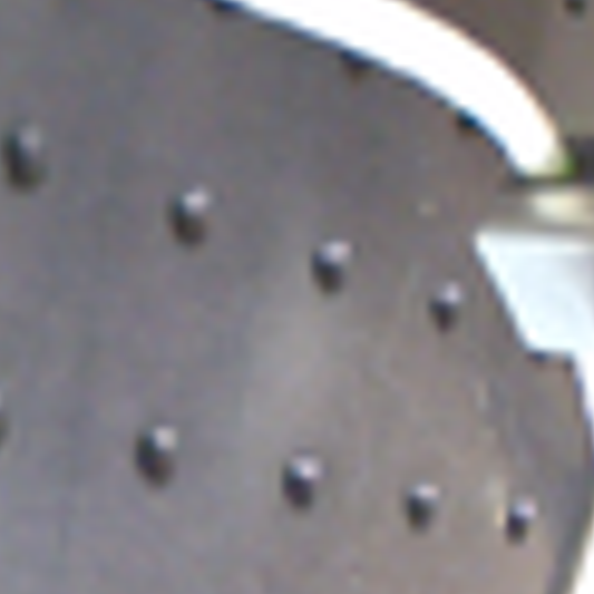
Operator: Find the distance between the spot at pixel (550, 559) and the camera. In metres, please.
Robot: ~0.184 metres
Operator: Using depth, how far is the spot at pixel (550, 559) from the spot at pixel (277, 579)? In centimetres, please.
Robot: ~6.2 centimetres
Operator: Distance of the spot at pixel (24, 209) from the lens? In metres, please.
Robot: ~0.123 metres
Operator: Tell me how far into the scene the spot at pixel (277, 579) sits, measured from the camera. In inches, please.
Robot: ~5.8 inches
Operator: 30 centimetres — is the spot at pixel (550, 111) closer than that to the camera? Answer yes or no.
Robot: yes
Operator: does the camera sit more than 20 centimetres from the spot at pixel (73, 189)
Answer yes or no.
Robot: no
